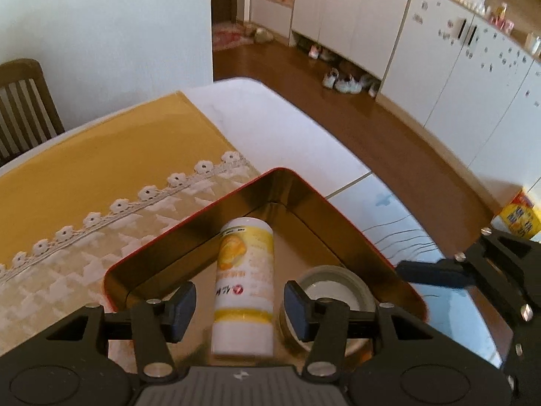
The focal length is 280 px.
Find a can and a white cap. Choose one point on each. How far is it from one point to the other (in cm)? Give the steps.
Can: at (244, 303), depth ≈ 18.2 cm
White cap: at (234, 338), depth ≈ 17.1 cm
Gap across the image ≈ 2.2 cm
Depth gap = 18.2 - 17.1 = 1.1 cm
Distance = √(gap across the image² + depth gap²) = √(2.2² + 1.1²) = 2.5 cm
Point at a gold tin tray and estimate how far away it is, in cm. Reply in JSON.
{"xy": [312, 234], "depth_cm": 26.0}
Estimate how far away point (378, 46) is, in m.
1.407
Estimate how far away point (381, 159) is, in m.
1.380
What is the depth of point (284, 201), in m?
0.262
